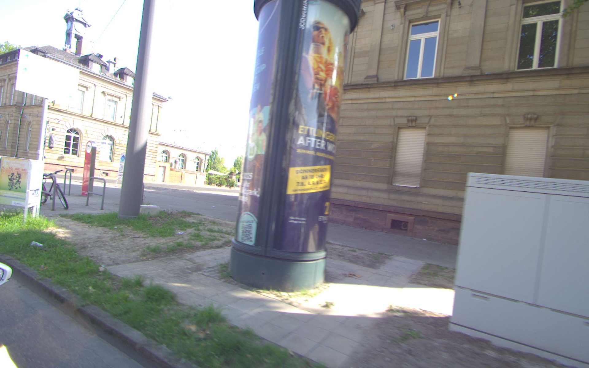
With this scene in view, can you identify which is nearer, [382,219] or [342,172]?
[382,219]

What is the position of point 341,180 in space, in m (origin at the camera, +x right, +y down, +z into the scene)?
(1.87, -0.46, 12.32)

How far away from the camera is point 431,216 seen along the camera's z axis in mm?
10421

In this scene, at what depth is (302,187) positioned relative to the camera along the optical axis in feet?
13.8

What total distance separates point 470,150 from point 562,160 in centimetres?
236

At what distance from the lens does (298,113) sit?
4139 mm

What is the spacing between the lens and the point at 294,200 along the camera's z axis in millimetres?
4188

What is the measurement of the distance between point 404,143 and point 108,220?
9816 millimetres

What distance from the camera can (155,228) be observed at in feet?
22.4

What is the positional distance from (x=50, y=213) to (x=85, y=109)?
1197 inches

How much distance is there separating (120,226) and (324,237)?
4.95 m

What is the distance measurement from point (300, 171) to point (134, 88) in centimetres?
540

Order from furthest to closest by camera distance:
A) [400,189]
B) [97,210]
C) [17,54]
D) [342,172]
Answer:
[342,172] > [400,189] > [97,210] > [17,54]

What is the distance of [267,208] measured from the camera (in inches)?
163

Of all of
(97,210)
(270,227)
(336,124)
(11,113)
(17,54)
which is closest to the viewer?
(270,227)

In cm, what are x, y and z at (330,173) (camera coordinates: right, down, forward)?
(52, -27, 450)

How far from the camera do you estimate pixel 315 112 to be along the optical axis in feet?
13.8

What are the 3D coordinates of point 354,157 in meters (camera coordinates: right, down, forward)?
(2.34, -1.34, 12.07)

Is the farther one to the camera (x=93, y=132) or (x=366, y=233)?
(x=93, y=132)

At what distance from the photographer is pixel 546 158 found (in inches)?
363

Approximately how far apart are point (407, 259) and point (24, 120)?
39191 millimetres

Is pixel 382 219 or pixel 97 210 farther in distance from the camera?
pixel 382 219

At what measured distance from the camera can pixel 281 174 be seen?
13.5 ft
